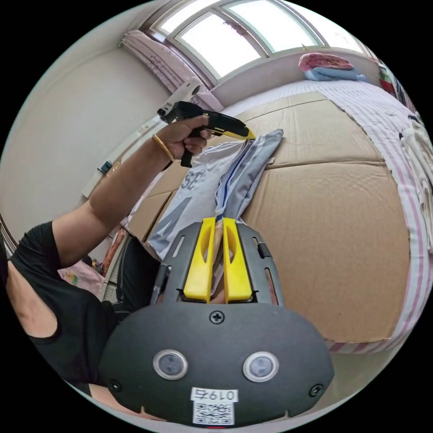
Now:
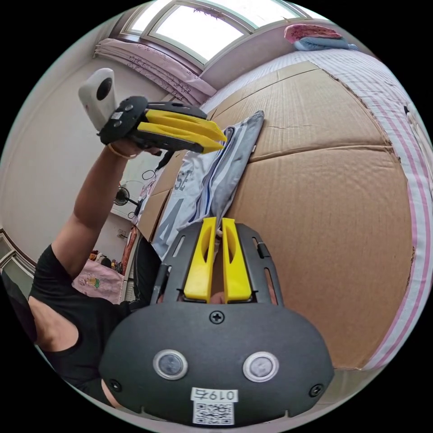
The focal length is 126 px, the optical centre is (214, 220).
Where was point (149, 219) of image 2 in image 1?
[144, 219]
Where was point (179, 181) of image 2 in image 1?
[187, 181]
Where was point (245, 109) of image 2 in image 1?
[258, 127]
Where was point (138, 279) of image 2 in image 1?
[123, 281]
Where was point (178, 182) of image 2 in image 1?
[186, 182]
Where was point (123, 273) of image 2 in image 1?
[103, 275]
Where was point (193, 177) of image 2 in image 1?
[204, 178]
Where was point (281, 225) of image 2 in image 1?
[305, 216]
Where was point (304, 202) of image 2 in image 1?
[322, 199]
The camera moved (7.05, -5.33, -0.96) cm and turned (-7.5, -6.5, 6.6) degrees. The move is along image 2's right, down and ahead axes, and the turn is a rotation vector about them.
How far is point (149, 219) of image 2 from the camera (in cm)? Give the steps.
In image 1: (144, 219)
Lens distortion: too large to triangulate
Depth ≈ 74.2 cm
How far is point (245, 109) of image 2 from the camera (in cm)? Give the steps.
In image 1: (258, 127)
Lens distortion: too large to triangulate
Depth ≈ 40.7 cm
